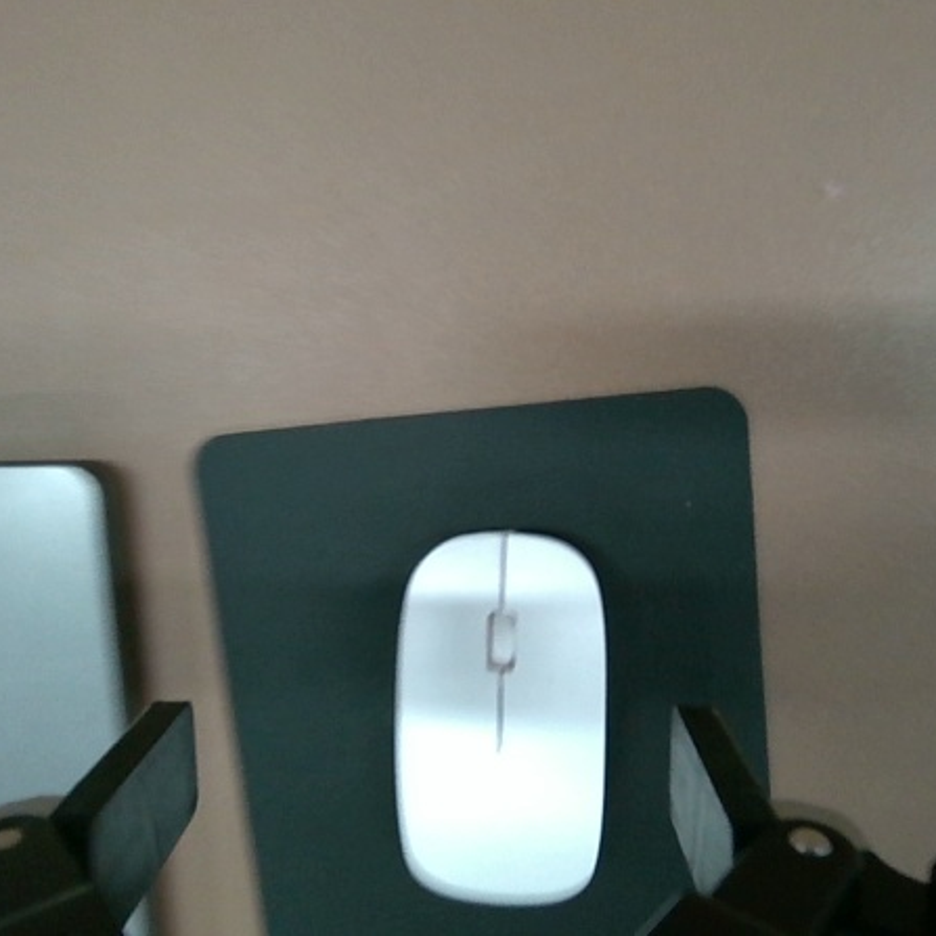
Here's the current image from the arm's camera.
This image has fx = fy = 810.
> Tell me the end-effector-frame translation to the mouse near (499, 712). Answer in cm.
right by 1.5 centimetres; down by 2.1 centimetres; forward by 6.5 centimetres
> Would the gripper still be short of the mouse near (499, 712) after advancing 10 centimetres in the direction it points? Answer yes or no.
no
